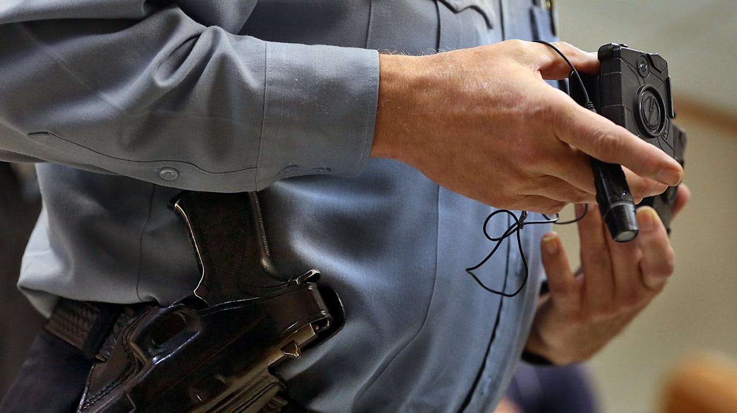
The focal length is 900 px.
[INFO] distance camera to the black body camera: 17 in
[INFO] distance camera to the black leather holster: 19 in
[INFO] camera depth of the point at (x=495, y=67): 17 in
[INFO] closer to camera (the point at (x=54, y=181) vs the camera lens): the camera lens
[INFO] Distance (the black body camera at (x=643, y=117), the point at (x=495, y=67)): 3 in
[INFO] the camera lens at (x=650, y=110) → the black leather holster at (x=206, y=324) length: 10 in
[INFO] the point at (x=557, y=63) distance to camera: 18 in
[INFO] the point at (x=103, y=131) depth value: 17 in
